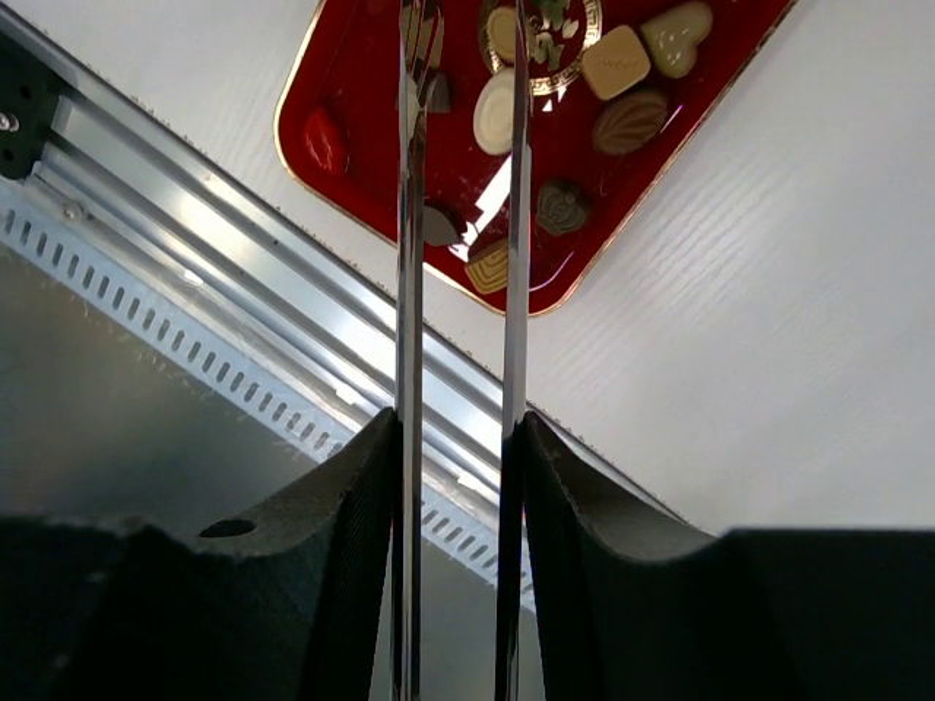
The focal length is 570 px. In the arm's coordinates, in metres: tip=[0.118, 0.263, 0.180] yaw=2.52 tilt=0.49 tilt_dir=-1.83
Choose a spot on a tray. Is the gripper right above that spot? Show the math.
Tray: at (342, 81)
Where the gripper would land: (525, 258)
Error right in the image: about -0.091 m
Error up in the image: about 0.085 m
Image right, in the arm's axes = (cos(yaw), sin(yaw)) = (cos(2.52), sin(2.52)) = (-0.813, 0.582)
Image up, in the arm's axes = (-sin(yaw), cos(yaw)) = (-0.582, -0.813)
Move = error right * image right + error up * image up = -0.091 * (-0.813, 0.582) + 0.085 * (-0.582, -0.813) = (0.025, -0.122) m
New position = tip + move = (0.118, 0.263) + (0.025, -0.122) = (0.143, 0.141) m
Distance to move = sqrt(0.025^2 + (-0.122)^2) = 0.125 m
Lined up (within 0.02 m)? 0.125 >= 0.02, so no
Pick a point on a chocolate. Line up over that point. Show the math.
Chocolate: at (631, 120)
Where the gripper would land: (525, 258)
Error right in the image: about 0.045 m
Error up in the image: about 0.069 m
Image right, in the arm's axes = (cos(yaw), sin(yaw)) = (cos(2.52), sin(2.52)) = (-0.813, 0.582)
Image up, in the arm's axes = (-sin(yaw), cos(yaw)) = (-0.582, -0.813)
Move = error right * image right + error up * image up = 0.045 * (-0.813, 0.582) + 0.069 * (-0.582, -0.813) = (-0.077, -0.030) m
New position = tip + move = (0.118, 0.263) + (-0.077, -0.030) = (0.041, 0.233) m
Distance to move = sqrt((-0.077)^2 + (-0.030)^2) = 0.083 m
Lined up before moving (within 0.02 m)? 0.083 >= 0.02, so no
